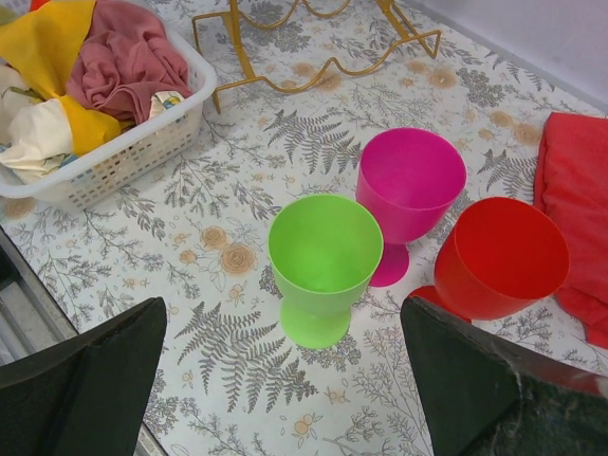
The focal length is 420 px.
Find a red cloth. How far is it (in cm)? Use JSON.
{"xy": [576, 185], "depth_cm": 48.1}
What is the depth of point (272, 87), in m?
0.58
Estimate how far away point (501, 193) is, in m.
0.52
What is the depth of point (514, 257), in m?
0.34
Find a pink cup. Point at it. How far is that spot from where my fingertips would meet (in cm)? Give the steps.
Where the fingertips would meet: at (284, 303), depth ~ 14.9 cm
Pink cup: at (412, 171), depth ~ 38.2 cm
Forward = object depth - fingertip depth = 38.2 - 14.9 = 23.3 cm
Right of the fingertips ~ 11.8 cm
Down from the fingertips ~ -9.2 cm
Straight-line distance = sqrt(forward**2 + right**2 + down**2) = sqrt(23.3**2 + 11.8**2 + (-9.2)**2) = 27.7 cm
